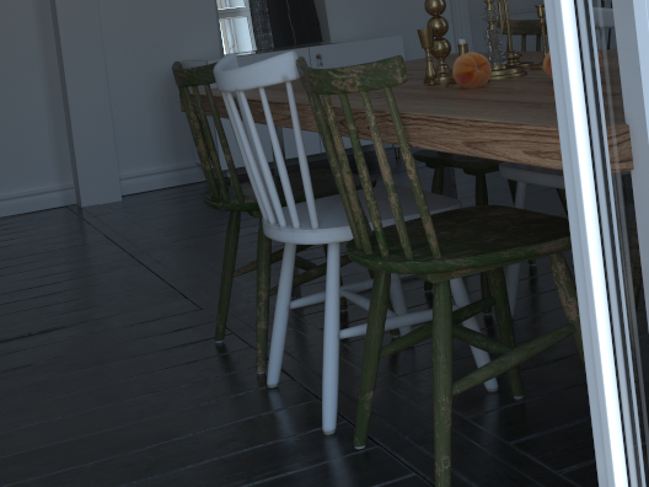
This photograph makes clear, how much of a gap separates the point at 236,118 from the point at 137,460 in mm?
771

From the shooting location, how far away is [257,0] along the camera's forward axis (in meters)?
6.50

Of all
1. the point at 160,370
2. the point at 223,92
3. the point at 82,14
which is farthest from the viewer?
the point at 82,14

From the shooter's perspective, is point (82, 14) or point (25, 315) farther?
point (82, 14)

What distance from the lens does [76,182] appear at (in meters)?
6.17

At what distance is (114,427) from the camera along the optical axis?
8.90 feet

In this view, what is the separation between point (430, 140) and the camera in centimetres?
188

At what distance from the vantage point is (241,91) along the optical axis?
7.91ft

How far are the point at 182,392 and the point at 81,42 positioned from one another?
358 centimetres

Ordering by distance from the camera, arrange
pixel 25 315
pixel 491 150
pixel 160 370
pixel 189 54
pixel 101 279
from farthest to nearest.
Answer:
pixel 189 54 → pixel 101 279 → pixel 25 315 → pixel 160 370 → pixel 491 150

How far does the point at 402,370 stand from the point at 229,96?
2.76ft

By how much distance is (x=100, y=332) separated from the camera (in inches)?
140

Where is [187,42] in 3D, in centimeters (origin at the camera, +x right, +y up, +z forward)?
(-82, 119, 641)

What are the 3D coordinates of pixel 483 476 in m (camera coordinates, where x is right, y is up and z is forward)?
(0.30, -0.43, 2.16)

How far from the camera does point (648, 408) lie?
46.4 feet

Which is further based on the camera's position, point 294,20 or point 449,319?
point 294,20

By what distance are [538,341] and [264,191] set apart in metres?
0.75

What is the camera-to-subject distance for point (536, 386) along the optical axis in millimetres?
2586

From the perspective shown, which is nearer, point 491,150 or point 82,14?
point 491,150

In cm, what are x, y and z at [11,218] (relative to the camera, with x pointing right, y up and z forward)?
(-171, 15, 610)

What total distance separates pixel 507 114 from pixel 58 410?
163cm

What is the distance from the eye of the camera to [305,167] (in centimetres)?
239

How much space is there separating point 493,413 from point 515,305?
2.66 feet
